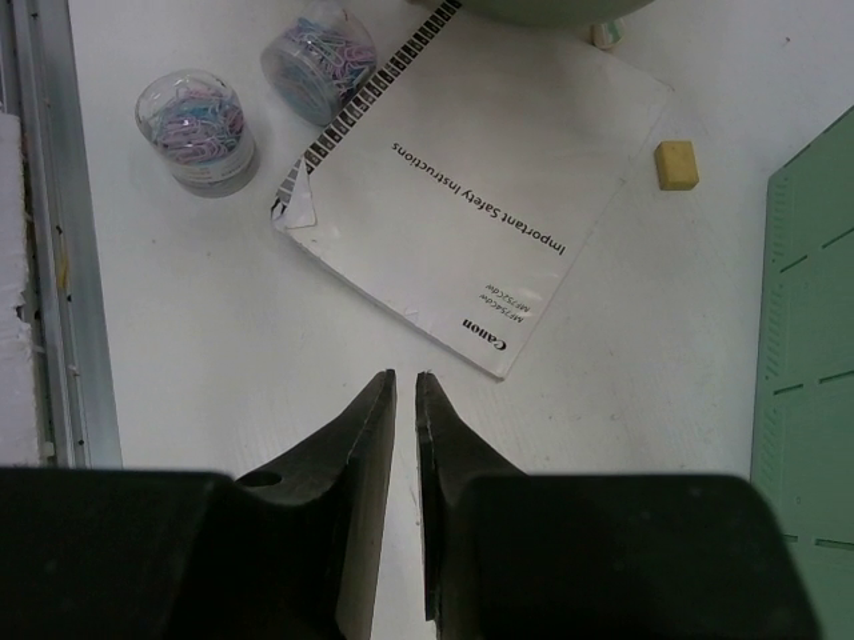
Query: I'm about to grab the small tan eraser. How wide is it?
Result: Approx. 1.0 inches.
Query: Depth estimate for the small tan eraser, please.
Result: Approx. 14.0 inches.
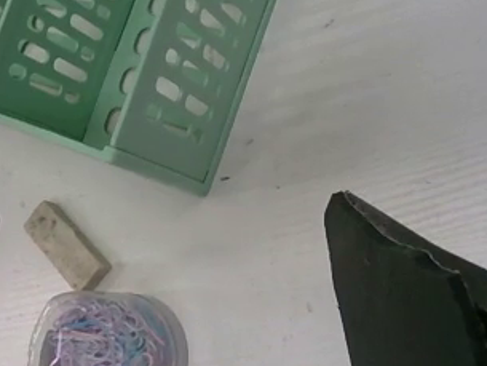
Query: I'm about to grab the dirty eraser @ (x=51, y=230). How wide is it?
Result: Approx. 0.9 inches.
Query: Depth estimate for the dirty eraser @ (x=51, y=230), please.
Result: Approx. 13.3 inches.
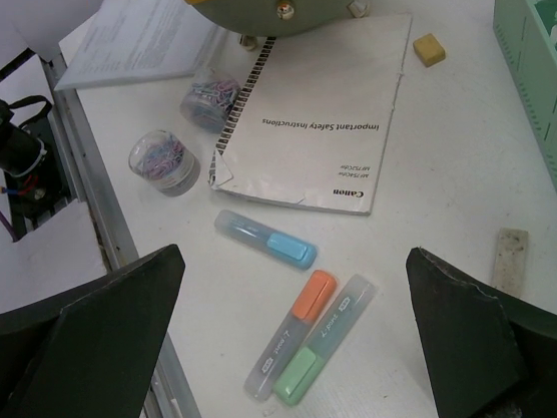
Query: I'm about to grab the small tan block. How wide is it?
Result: Approx. 1.0 inches.
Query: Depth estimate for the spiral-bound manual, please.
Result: Approx. 16.5 inches.
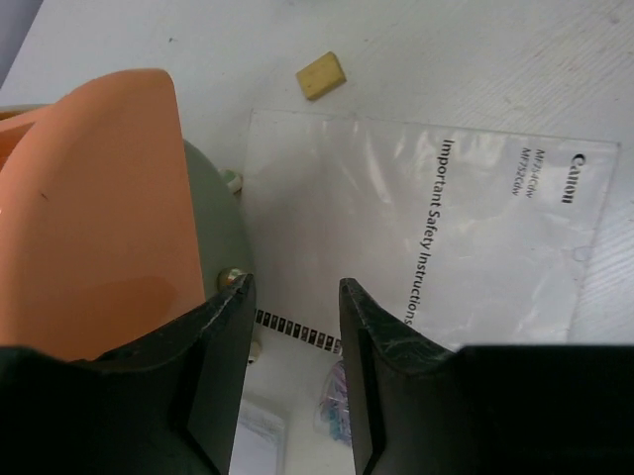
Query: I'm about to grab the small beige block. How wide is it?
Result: Approx. 0.9 inches.
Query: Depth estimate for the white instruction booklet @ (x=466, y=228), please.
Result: Approx. 10.4 inches.
